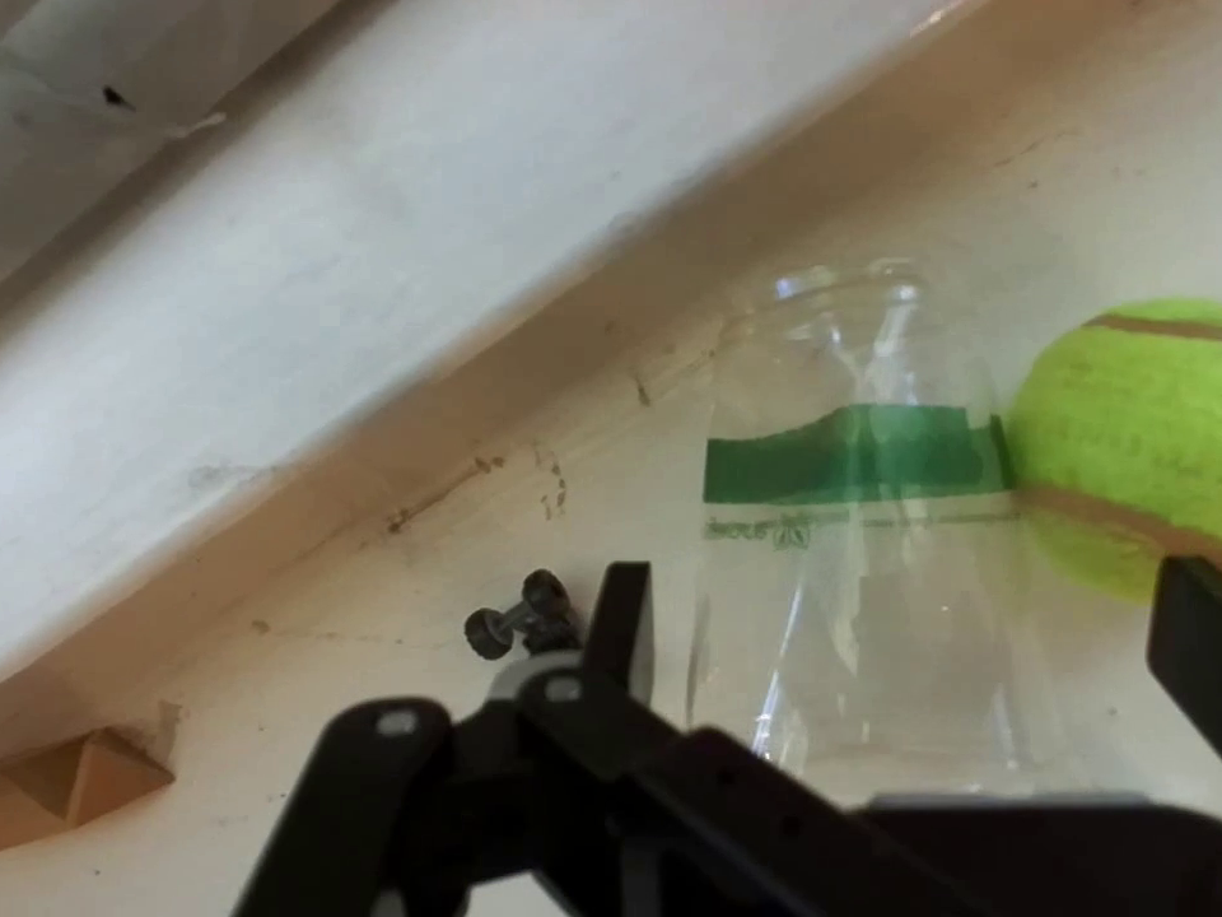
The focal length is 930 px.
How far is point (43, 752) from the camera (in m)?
0.253
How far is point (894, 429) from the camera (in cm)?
17.5
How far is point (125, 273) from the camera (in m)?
0.169
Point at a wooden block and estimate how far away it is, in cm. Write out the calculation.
Position in the image: (61, 785)
Edges: (27, 753), (53, 833)
Apparent size = √((53 - 27)² + (833 - 753)²) = 84 px
True size ≈ 2.3 cm
Depth = focal length × true size / apparent size = 930 × 2.3 / 84 = 25.5 cm
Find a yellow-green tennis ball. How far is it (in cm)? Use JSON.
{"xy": [1176, 418], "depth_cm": 16.3}
